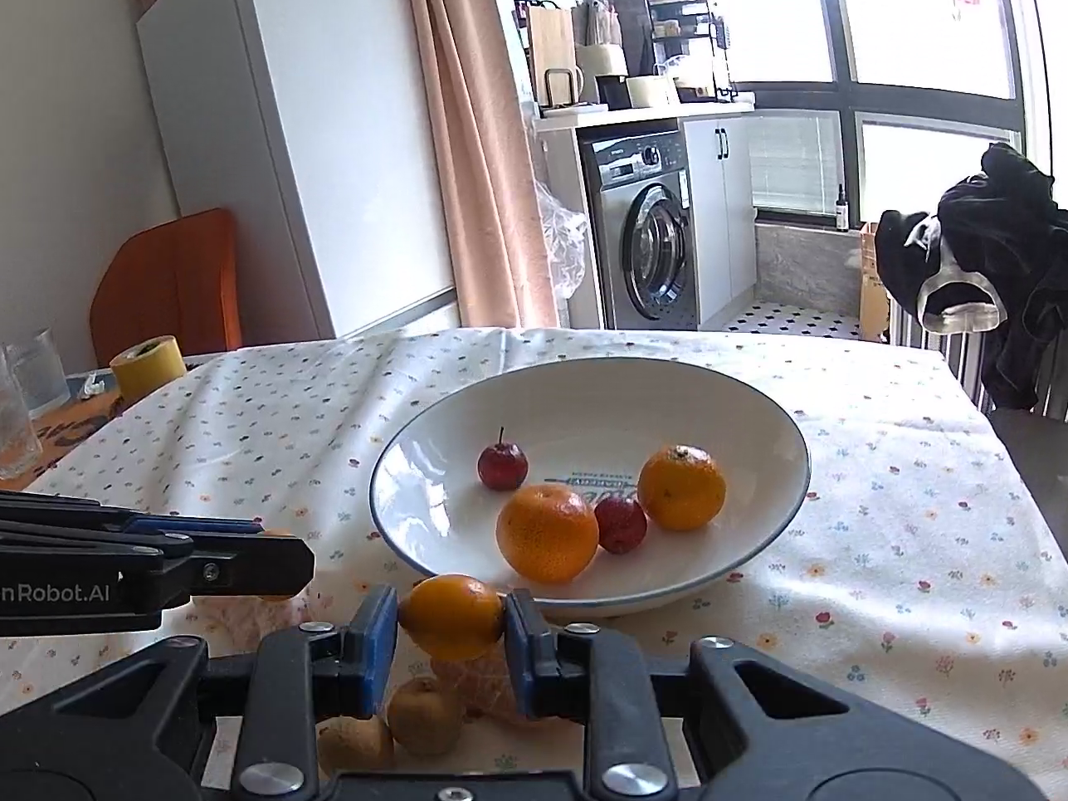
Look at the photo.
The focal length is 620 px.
Pretend the robot grabs the white bowl at column 586, row 422 and brings it to the white refrigerator at column 281, row 47. Does the gripper carry it left or right in the frame?
Answer:
left
If the robot picked up the small red fruit at column 623, row 524 and carried it to the yellow roll at column 153, row 362, would that object end up farther from the camera or closer to it than where it started?
Answer:
farther
On the image's horizontal axis, does the small red fruit at column 623, row 524 fall left or right of the yellow roll at column 153, row 362?
Answer:
right
Is the orange at column 544, row 524 narrow enough to fit between fingers with a 0.02 m opening? (Y/N)
Answer:
N
If someone dragged the white refrigerator at column 281, row 47 to the yellow roll at column 153, row 362, would that drag bring the object closer to the camera or farther from it?
Answer:
closer
